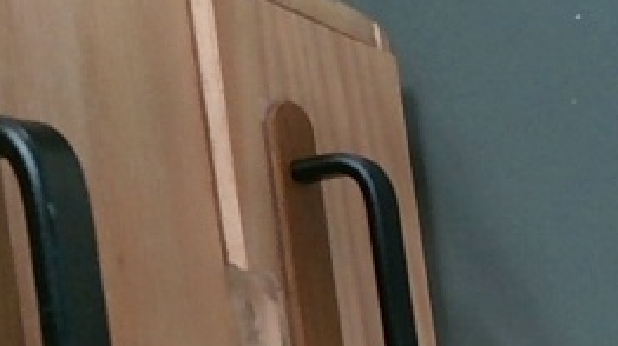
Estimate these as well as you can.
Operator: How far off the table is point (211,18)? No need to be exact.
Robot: Its height is 16 centimeters.
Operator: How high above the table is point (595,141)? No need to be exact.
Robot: Its height is 0 centimeters.
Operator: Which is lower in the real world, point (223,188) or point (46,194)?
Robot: Point (223,188) is lower.
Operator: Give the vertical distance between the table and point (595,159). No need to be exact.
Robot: It's 0 centimeters up.
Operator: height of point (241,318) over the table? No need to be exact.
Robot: It's 16 centimeters up.
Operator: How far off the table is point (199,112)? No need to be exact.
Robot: Its height is 17 centimeters.
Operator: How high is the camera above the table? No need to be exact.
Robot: It's 40 centimeters up.
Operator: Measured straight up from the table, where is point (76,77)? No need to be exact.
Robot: Its height is 22 centimeters.
